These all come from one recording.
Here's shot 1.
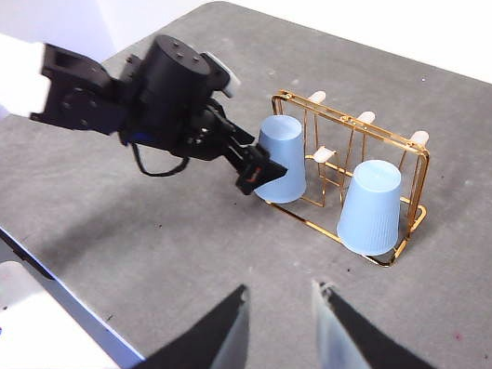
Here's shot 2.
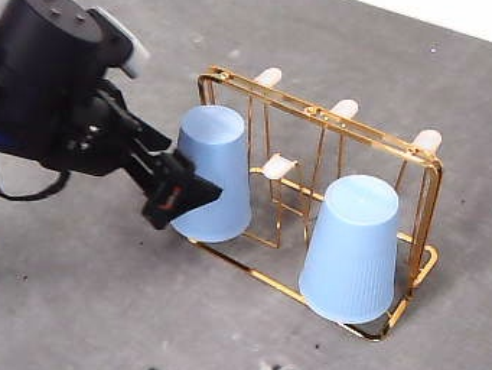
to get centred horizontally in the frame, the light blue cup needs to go left.
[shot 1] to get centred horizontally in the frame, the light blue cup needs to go left.
